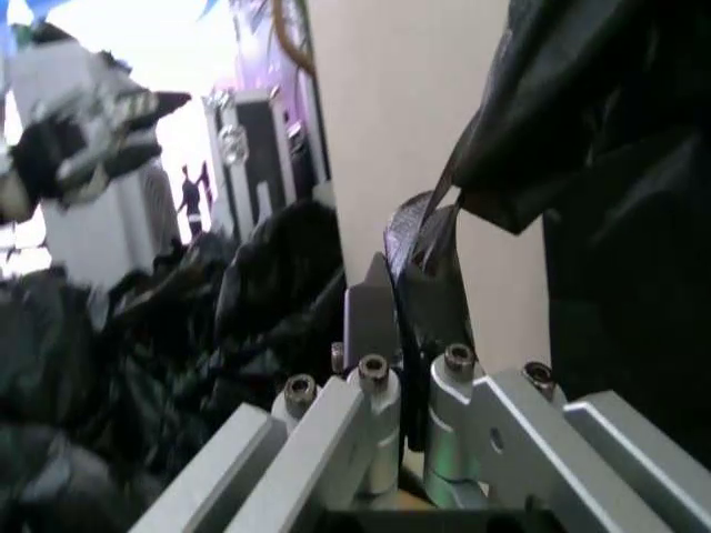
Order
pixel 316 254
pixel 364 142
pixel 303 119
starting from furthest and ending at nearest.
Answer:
pixel 303 119 → pixel 316 254 → pixel 364 142

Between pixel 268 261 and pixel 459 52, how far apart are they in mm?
472

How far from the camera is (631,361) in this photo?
0.280 meters

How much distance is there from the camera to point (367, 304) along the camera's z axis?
0.386 feet

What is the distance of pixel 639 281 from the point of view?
27.0 centimetres

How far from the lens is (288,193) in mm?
1112

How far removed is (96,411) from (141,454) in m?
0.115

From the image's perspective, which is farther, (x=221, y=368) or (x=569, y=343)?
(x=221, y=368)

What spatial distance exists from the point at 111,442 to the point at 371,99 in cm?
68.2

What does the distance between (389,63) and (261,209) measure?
634mm

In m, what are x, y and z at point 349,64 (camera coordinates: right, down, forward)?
(-0.001, -0.256, 0.609)

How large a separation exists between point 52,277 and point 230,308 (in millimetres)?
390

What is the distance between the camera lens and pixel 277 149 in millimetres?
1072

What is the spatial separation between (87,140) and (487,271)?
1.329 ft

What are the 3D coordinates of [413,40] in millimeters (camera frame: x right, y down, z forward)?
(85, -225, 476)

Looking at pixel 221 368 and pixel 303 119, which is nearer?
pixel 221 368

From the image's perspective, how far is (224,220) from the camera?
3.318 ft

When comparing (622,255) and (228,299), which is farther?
(228,299)

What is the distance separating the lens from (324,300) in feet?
2.407

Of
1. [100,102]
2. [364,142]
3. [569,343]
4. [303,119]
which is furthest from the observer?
[303,119]

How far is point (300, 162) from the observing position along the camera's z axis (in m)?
1.417

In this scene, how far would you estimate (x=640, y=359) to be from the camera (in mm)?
275

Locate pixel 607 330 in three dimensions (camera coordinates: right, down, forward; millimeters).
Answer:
(212, 39, 293)
